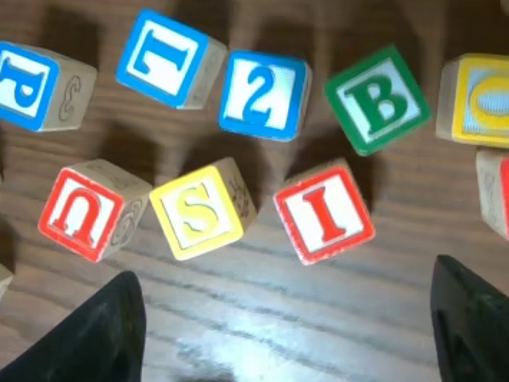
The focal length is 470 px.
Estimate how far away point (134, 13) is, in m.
0.211
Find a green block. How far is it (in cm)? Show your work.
Pixel: (373, 92)
Opposite edges: (340, 121), (414, 80)
Size in the image = sqrt((414 - 340)**2 + (121 - 80)**2) = 85 px
True size ~ 3.0 cm
Distance from the camera = focal length * true size / size in the image = 470 * 3.0 / 85 = 16.6 cm
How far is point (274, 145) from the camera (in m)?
0.206
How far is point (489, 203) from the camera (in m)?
0.181
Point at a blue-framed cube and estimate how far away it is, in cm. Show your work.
Pixel: (268, 79)
Opposite edges: (224, 88), (306, 103)
Size in the image = sqrt((306 - 224)**2 + (103 - 88)**2) = 83 px
True size ~ 3.1 cm
Distance from the camera = focal length * true size / size in the image = 470 * 3.1 / 83 = 17.6 cm
